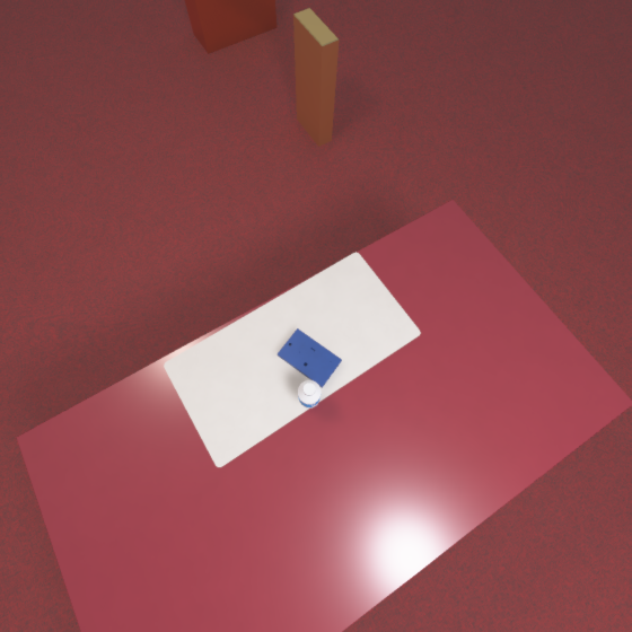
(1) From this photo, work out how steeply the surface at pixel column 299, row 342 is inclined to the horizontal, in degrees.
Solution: 0
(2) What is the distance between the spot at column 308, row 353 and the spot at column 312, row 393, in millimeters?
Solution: 168
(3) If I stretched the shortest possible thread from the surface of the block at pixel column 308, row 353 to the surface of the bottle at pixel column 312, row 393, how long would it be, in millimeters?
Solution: 11
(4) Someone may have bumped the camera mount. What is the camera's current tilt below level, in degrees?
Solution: 69
